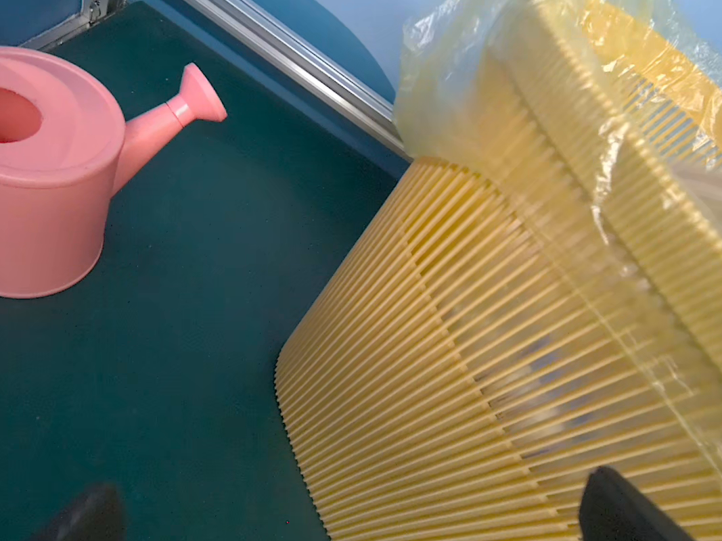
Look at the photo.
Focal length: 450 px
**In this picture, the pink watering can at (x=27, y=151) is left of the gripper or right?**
left

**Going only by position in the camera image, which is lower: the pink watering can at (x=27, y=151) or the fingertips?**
the fingertips

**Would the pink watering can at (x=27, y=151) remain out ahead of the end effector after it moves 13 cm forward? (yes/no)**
yes

